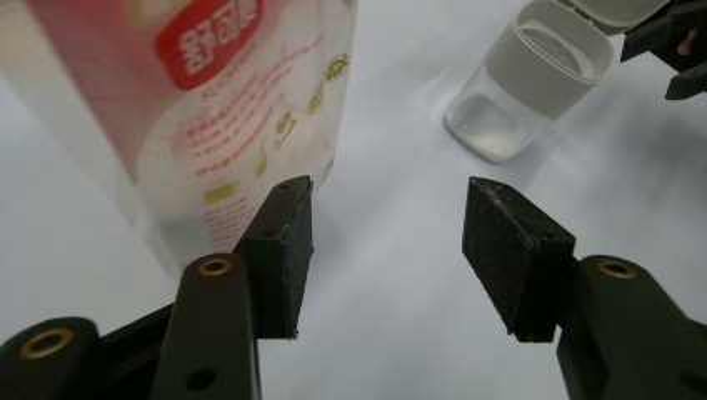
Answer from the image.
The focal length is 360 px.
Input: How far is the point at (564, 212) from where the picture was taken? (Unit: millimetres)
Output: ~316 mm.
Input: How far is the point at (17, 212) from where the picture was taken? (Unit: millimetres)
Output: ~205 mm.
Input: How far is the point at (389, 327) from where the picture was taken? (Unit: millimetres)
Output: ~230 mm.
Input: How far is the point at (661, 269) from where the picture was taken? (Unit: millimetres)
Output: ~317 mm.
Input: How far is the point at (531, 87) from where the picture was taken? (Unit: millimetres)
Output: ~247 mm.
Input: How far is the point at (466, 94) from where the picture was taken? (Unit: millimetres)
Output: ~297 mm.
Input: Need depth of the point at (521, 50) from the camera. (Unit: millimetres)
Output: ~238 mm.
